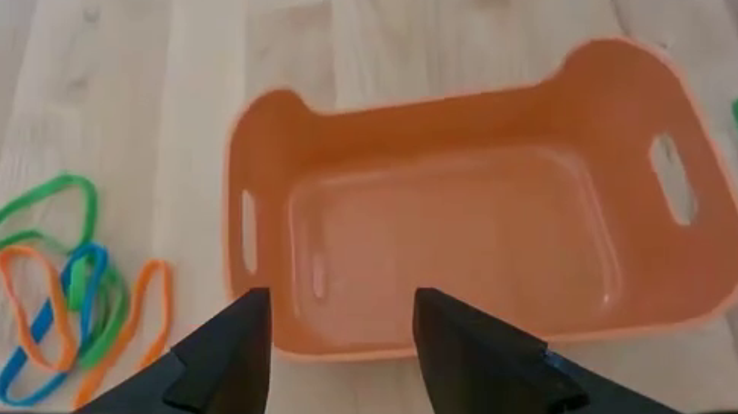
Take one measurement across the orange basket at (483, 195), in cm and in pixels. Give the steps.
Real size ≈ 15.5 cm
Edges: (226, 250), (725, 171)
Size in pixels = √((725 - 226)² + (250 - 171)²) = 505 px
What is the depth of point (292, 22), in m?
0.27
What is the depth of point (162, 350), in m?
0.22
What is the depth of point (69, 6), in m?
0.31
